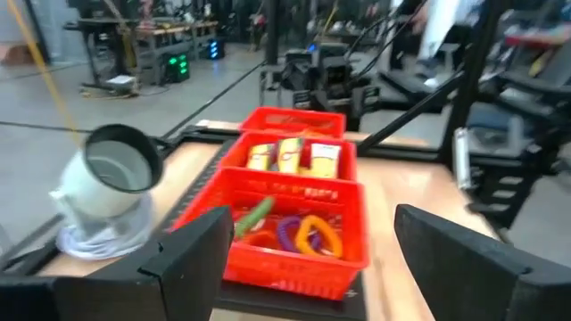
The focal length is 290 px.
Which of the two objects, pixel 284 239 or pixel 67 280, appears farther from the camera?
pixel 284 239

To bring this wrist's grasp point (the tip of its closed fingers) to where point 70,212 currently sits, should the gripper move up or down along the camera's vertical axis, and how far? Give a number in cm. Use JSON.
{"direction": "down", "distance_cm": 5.3}

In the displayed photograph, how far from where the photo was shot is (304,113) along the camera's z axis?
0.517 meters

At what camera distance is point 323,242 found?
0.289 m

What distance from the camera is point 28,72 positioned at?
4.933 metres

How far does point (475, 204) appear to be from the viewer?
617 millimetres

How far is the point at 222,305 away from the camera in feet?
0.809

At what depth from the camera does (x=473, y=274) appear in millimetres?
68

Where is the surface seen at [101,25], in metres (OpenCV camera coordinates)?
(-2.783, -2.060, 4.256)

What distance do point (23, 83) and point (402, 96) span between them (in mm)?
5906

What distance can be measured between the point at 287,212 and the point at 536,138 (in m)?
0.790

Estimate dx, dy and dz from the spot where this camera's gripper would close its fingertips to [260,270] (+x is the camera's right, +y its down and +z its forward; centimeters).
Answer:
(-3.3, 6.9, 12.7)

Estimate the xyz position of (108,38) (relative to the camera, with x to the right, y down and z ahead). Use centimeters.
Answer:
(-275.6, -191.5, 438.4)

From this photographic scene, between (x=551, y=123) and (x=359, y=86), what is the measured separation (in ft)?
1.719

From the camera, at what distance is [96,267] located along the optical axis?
1.417ft

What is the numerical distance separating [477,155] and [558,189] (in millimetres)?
2316

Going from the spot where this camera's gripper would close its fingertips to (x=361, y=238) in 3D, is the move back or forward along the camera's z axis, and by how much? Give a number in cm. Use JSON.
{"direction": "forward", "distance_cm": 12.1}

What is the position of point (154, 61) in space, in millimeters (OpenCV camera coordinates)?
(-2234, -1719, 4810)

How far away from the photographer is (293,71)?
92.0 cm

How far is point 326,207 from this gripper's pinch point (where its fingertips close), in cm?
21.0

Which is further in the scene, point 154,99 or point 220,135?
point 154,99

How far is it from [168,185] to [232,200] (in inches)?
14.31

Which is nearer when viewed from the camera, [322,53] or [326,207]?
[326,207]

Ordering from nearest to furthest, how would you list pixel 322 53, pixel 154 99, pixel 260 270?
pixel 260 270, pixel 322 53, pixel 154 99

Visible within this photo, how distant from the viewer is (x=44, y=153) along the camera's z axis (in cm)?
266.6

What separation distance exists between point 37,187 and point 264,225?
2671 millimetres

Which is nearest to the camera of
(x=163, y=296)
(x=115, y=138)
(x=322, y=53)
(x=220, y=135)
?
(x=163, y=296)
